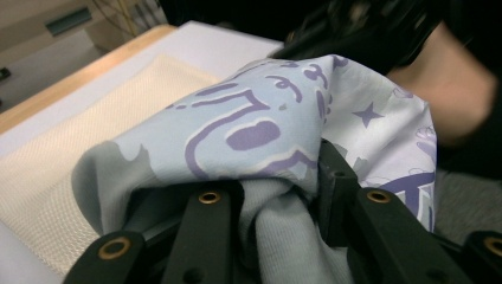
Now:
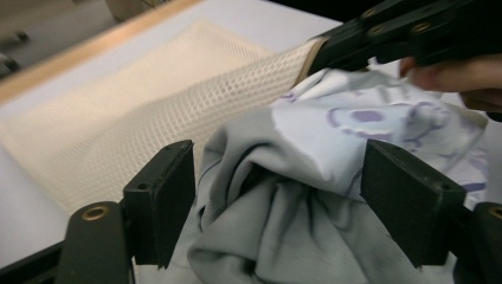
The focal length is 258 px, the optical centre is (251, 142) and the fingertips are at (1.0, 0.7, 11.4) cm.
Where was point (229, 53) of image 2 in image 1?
[187, 84]
